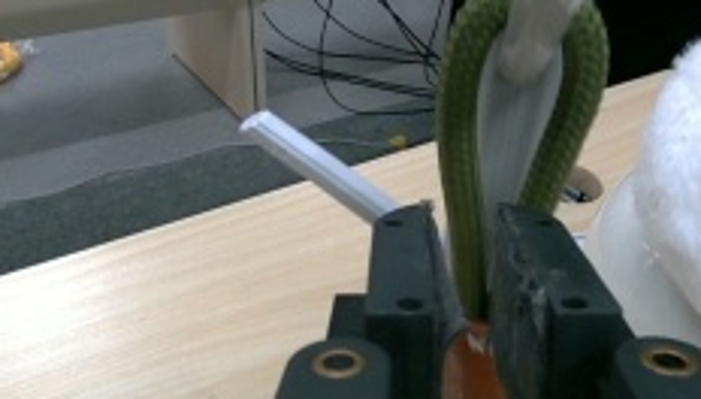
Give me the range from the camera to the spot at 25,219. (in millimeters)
1413 millimeters
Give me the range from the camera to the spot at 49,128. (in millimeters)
1711 millimeters
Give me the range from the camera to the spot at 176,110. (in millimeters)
1815 millimeters
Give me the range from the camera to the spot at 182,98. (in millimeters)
1871 millimeters
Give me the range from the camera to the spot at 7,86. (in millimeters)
1893 millimeters
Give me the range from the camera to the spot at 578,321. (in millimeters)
72 millimeters
